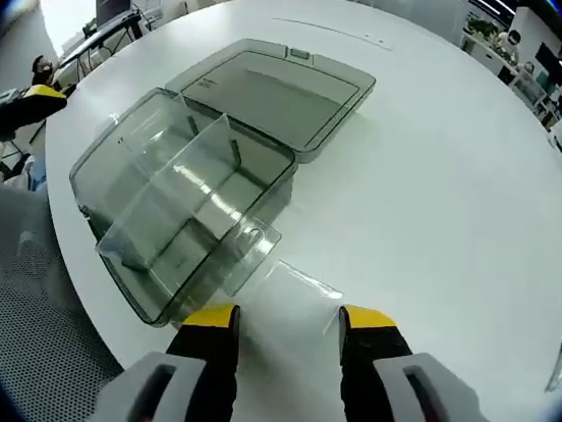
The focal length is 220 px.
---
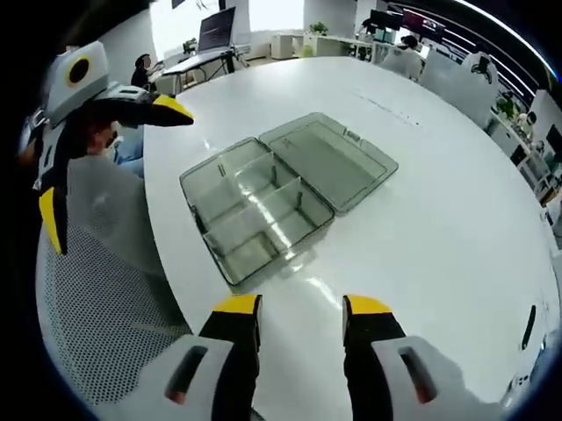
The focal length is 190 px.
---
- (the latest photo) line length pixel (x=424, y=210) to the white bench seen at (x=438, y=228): 0.036 m
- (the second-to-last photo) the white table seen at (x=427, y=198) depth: 0.153 m
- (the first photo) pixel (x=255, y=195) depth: 0.154 m
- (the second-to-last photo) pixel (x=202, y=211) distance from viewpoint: 0.150 m
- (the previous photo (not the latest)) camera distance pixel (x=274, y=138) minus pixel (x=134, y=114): -0.031 m
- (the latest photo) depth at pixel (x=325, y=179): 0.212 m
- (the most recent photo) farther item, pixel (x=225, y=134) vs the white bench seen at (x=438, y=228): pixel (x=225, y=134)
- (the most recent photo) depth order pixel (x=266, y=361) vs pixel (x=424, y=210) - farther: pixel (x=424, y=210)
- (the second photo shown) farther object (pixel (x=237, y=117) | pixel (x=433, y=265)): pixel (x=237, y=117)
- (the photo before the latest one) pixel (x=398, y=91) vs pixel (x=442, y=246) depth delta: 0.086 m
